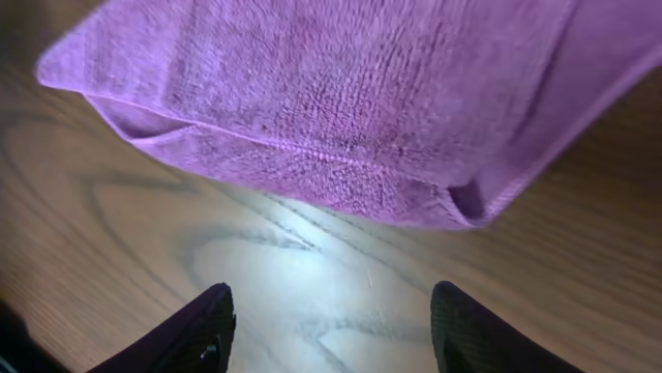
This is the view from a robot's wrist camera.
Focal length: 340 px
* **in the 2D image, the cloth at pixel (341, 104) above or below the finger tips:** above
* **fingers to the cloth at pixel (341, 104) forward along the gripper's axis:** 9 cm
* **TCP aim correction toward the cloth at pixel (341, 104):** right by 1 cm; up by 4 cm
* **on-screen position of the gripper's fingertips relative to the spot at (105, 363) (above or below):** above
